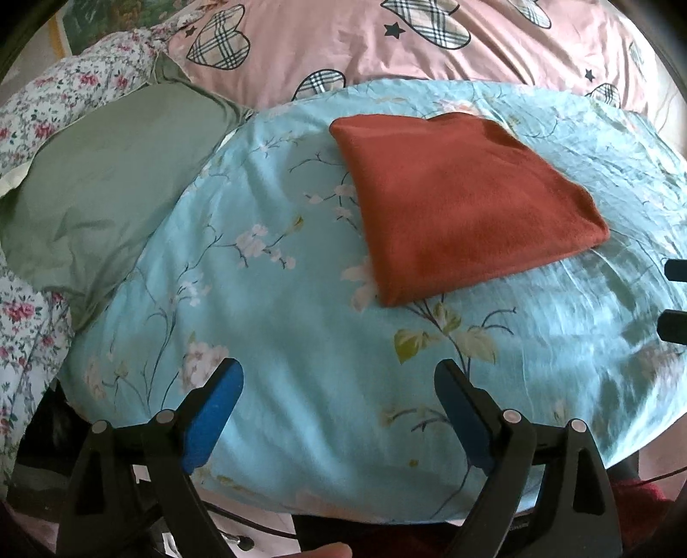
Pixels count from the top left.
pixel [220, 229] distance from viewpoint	11.8 inches
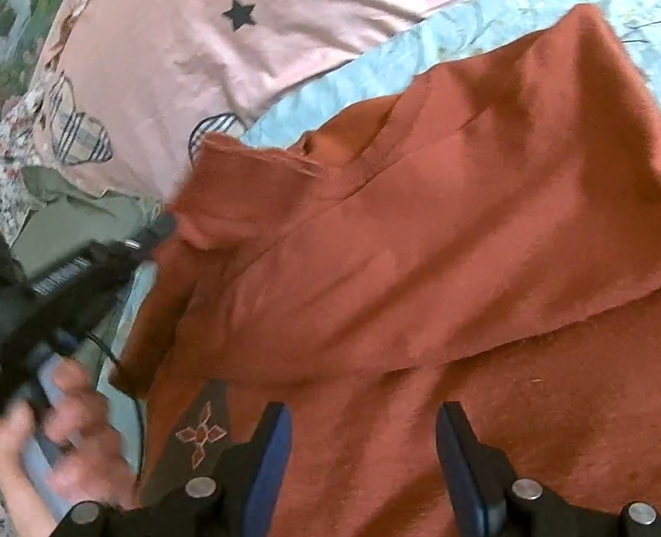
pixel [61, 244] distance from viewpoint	24.1 inches
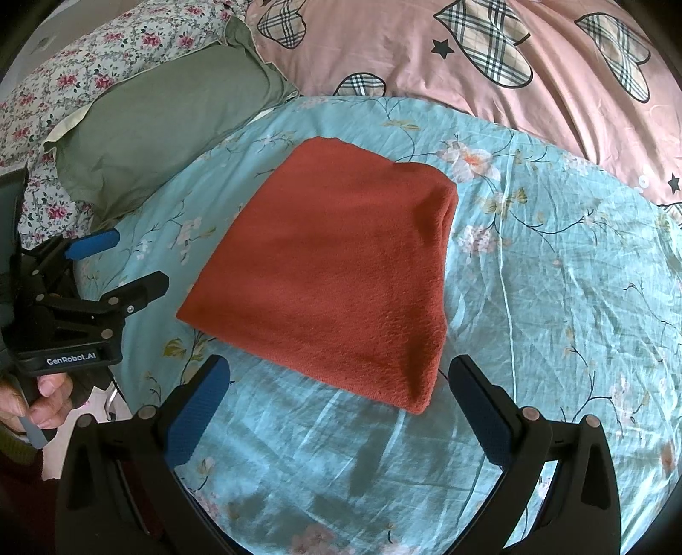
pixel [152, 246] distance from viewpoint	13.9 inches
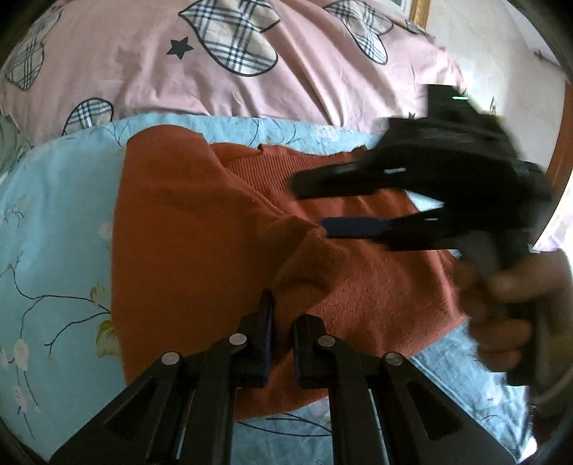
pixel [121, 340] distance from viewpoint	4.0 inches
